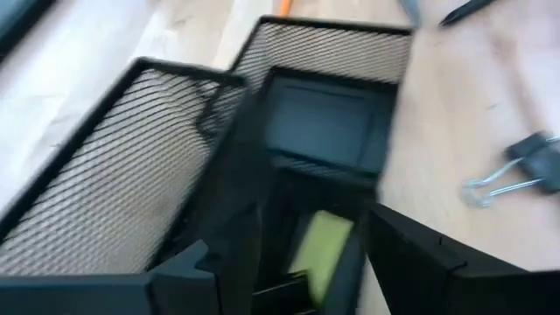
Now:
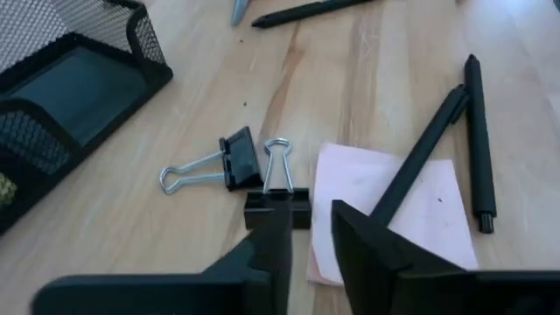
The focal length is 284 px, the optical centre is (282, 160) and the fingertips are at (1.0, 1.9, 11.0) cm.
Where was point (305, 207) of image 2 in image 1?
out of view
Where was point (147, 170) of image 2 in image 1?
[444, 188]
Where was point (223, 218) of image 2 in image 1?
[554, 221]
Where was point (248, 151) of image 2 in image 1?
[554, 155]
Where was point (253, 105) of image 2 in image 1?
[499, 106]
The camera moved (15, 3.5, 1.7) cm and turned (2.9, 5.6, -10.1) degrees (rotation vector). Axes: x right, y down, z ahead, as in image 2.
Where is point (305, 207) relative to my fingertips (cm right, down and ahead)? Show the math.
Same point in image 1: out of view, so can't triangulate
Depth ~ 13.6 cm
Right of the camera = (x - centre x) * depth / focal length = (305 - 282) * 13.6 / 284 = 1.1 cm
Down from the camera = (y - centre y) * depth / focal length = (207 - 160) * 13.6 / 284 = 2.3 cm
Offset = (right, down, depth) - fingertips = (1.1, 2.3, 13.6) - (1.0, 1.9, 11.0) = (0.1, 0.4, 2.6) cm
Would closing now pinch that exact spot? no
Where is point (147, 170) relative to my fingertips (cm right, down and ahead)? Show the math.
Same point in image 1: (444, 188)
Lens distortion: small
With the camera's turn undone = (444, 188) rotated by (-2.9, -5.6, 10.1) degrees = (402, 225)
Parallax in x = 402 - 147 = 255 px
Pixels from centre = 402 - 282 = 120 px
Depth = (focal length * move right - pixels from centre * move ahead) / parallax = (284 * 15 - 120 * 1.7) / 255 = (4260 - 204) / 255 = 4056 / 255 = 15.9 cm
Right of the camera = (x - centre x) * depth / focal length = (147 - 282) * 15.9 / 284 = -7.6 cm
Down from the camera = (y - centre y) * depth / focal length = (170 - 160) * 15.9 / 284 = 0.6 cm
Offset = (right, down, depth) - fingertips = (-7.6, 0.6, 15.9) - (1.0, 1.9, 11.0) = (-8.6, -1.3, 4.9) cm
Would closing now pinch that exact spot? no
